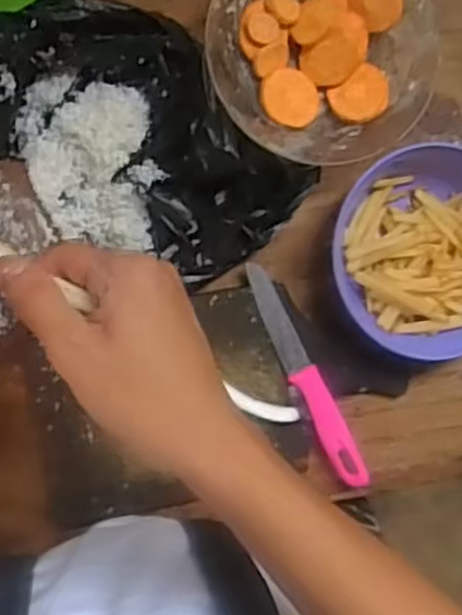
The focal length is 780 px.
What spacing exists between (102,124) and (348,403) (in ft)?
0.889

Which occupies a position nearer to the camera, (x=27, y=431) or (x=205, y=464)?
(x=205, y=464)

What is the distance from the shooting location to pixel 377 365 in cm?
60.1

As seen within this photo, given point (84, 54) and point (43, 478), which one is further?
point (43, 478)

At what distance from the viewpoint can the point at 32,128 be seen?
0.527 meters

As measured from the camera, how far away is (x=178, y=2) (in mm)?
545

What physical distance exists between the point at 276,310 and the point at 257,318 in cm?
1.4

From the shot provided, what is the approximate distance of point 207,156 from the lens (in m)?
0.501

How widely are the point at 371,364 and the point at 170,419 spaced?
0.292 metres

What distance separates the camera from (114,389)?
34.0 centimetres

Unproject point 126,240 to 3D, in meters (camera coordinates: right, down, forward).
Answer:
(-0.073, -0.047, 0.544)

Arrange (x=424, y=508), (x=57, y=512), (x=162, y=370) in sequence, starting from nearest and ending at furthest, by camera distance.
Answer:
(x=162, y=370) < (x=57, y=512) < (x=424, y=508)

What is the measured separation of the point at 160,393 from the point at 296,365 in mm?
245

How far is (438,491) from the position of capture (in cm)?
165.9

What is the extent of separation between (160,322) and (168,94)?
24.3cm

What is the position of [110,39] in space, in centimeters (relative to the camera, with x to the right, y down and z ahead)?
(-8.1, -17.9, 50.7)

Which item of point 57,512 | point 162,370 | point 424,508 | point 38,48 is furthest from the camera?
point 424,508

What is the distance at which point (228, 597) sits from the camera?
1.701 feet

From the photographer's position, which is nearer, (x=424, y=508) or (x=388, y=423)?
(x=388, y=423)

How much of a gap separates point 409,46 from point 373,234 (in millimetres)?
140

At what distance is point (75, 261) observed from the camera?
375 millimetres

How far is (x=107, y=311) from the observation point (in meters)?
0.351

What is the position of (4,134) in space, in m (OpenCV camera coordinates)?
(-0.150, -0.115, 0.510)
